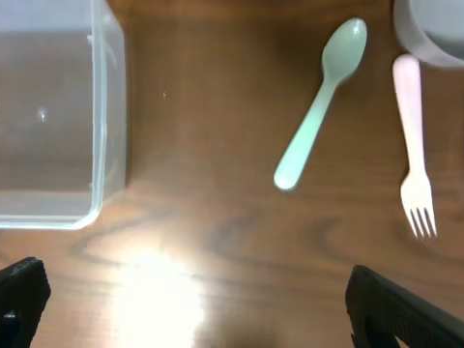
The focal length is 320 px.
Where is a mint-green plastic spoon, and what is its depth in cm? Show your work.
Pixel: (319, 101)
Endpoints: (276, 186), (360, 18)
Apparent size = sqrt((360 - 276)**2 + (186 - 18)**2) = 188 px
Real size ~ 16.2 cm
Distance from the camera = focal length * real size / apparent size = 320 * 16.2 / 188 = 27.6 cm
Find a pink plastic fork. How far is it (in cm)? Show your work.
Pixel: (413, 145)
Endpoints: (402, 55), (421, 238)
Apparent size = sqrt((421 - 402)**2 + (238 - 55)**2) = 184 px
Real size ~ 16.6 cm
Distance from the camera = focal length * real size / apparent size = 320 * 16.6 / 184 = 28.9 cm
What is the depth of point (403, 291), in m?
0.075
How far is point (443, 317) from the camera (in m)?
0.063
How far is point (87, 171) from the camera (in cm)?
31.1
